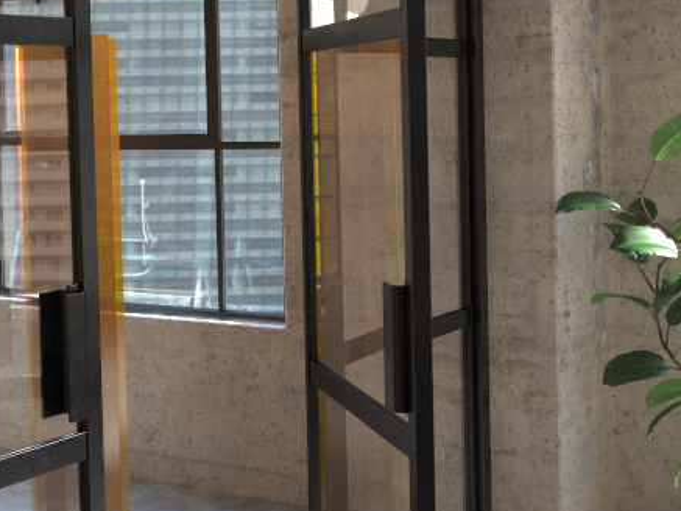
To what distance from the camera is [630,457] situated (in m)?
4.32

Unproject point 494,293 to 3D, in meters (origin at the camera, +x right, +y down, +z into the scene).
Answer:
(0.43, 0.11, 4.00)

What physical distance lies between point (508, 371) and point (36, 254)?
1.93 m

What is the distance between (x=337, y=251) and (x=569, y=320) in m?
1.23

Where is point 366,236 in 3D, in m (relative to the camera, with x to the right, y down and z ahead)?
(0.05, -0.04, 2.74)

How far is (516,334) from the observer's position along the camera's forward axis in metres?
3.98

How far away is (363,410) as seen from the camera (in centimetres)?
280

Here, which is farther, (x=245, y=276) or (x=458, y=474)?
(x=245, y=276)

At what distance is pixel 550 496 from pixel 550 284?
1.95 ft

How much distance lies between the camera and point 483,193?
397 centimetres

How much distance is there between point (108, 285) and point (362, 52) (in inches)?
71.4

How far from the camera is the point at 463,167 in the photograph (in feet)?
12.9

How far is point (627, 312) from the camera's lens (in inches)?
168

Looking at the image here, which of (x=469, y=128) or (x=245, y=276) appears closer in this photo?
(x=469, y=128)

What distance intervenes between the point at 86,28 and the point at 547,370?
1.95 metres

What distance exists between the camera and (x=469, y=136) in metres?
3.93

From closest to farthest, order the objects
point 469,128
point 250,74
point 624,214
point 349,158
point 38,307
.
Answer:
point 38,307, point 349,158, point 624,214, point 469,128, point 250,74

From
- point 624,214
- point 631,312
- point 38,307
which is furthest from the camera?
point 631,312

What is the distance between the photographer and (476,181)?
3939 mm

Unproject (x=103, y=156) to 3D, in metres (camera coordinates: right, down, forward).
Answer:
(-0.73, -0.31, 4.23)

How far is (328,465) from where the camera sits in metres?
3.13

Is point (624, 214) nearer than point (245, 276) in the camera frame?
Yes

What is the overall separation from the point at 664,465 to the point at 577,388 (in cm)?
43
